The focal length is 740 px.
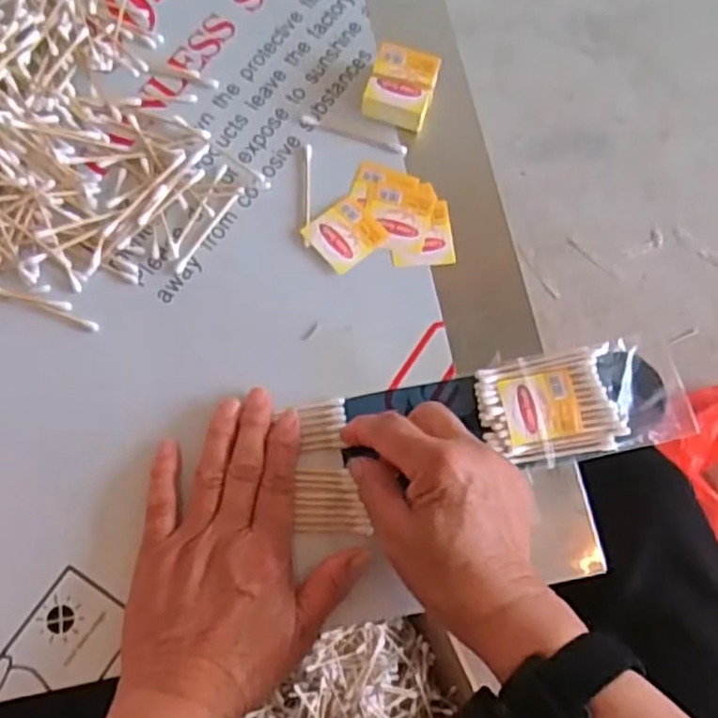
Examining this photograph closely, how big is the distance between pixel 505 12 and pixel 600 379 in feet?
2.72

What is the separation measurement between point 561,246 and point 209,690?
776 millimetres

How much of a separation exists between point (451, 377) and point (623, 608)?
0.16 m

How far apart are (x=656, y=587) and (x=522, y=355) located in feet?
0.49

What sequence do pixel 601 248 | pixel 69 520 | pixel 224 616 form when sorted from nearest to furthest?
1. pixel 224 616
2. pixel 69 520
3. pixel 601 248

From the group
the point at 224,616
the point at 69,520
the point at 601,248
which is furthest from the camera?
the point at 601,248

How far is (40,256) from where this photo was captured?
1.424 feet

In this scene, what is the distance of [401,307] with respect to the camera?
449mm

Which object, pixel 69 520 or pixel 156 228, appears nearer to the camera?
pixel 69 520

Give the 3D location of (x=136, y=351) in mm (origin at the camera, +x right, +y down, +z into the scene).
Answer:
(-130, -4, 432)

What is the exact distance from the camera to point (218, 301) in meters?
0.45

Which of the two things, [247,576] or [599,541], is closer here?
[247,576]

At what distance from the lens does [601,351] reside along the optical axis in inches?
17.40

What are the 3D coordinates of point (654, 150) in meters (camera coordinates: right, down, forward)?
(0.411, -0.290, 1.028)

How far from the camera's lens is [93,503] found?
40.6cm

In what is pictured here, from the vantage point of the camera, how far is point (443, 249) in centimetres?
46.1

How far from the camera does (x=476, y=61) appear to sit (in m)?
1.03

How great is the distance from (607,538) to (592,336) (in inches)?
21.87

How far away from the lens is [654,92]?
41.50 inches

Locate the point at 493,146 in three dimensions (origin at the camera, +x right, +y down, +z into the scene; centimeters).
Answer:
(18.2, -28.7, 99.5)

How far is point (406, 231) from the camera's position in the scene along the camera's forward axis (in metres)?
0.46

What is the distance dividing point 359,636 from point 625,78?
2.747 ft

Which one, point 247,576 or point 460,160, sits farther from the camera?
point 460,160
